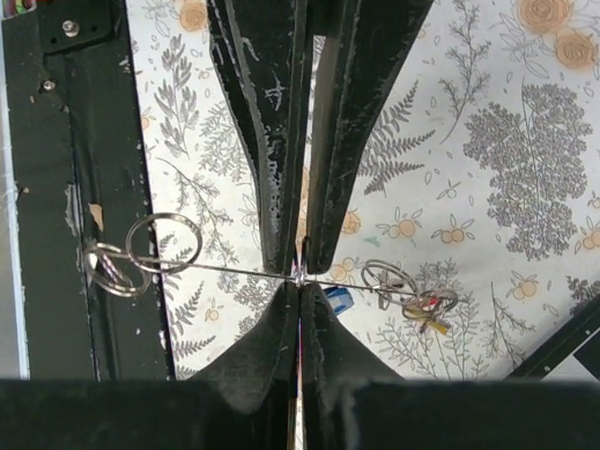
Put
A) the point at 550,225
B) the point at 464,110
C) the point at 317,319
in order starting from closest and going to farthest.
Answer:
the point at 317,319 → the point at 550,225 → the point at 464,110

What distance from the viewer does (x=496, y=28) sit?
1.266ft

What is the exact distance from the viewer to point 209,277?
0.39 m

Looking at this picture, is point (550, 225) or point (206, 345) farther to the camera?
point (206, 345)

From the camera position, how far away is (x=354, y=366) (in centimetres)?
8.4

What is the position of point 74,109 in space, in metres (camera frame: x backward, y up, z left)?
(-0.440, 0.102, 0.198)

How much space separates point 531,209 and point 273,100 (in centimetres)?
30.0

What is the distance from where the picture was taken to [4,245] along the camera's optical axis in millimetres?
429

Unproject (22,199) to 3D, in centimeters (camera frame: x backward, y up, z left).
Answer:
(-43.3, 2.2, 24.1)

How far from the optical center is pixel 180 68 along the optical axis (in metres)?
0.43

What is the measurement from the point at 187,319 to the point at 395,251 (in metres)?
0.17

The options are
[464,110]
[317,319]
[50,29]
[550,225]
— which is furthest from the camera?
[50,29]

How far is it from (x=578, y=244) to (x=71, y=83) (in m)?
0.43

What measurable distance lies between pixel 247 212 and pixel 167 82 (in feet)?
0.45

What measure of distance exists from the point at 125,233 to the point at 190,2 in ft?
0.68

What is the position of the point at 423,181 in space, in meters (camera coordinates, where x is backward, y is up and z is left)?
(-0.377, 0.033, -0.093)

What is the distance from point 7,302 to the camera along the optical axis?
41.9 centimetres

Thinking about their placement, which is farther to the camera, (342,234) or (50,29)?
(50,29)

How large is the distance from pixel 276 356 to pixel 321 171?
0.05m

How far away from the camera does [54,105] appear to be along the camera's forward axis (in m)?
0.44

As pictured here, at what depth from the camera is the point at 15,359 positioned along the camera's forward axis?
0.41 metres

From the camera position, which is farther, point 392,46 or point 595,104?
point 595,104

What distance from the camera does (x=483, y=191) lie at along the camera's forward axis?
14.46 inches
